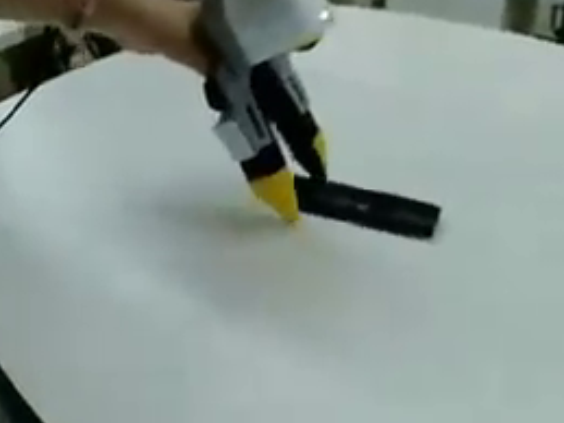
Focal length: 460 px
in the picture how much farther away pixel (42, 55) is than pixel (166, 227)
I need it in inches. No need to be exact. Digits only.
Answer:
64
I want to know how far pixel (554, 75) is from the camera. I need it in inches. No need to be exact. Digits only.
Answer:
27
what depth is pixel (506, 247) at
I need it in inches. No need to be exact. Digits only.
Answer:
13
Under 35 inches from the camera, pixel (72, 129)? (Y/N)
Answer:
Y.
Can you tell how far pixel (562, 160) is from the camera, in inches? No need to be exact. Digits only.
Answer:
17
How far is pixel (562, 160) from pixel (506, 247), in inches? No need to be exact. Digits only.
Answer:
8
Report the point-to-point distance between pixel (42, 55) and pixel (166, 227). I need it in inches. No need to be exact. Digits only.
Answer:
84
